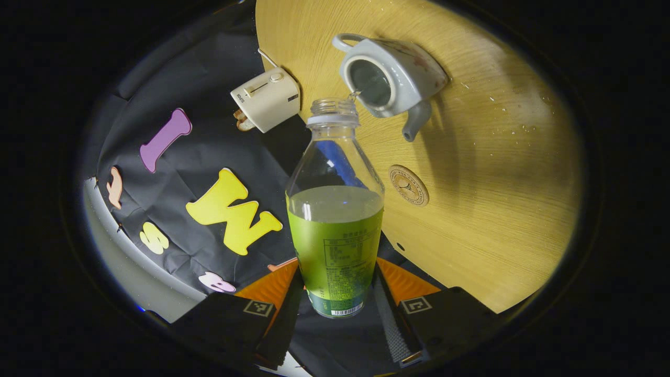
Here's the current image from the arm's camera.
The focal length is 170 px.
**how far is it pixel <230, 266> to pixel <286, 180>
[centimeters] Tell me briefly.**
Approximately 54.8 cm.

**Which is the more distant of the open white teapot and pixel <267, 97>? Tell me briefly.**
I think pixel <267, 97>.

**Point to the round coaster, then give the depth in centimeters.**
<409, 186>, 33.1 cm

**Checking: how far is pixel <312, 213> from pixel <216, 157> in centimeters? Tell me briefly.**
The distance is about 59.0 cm.

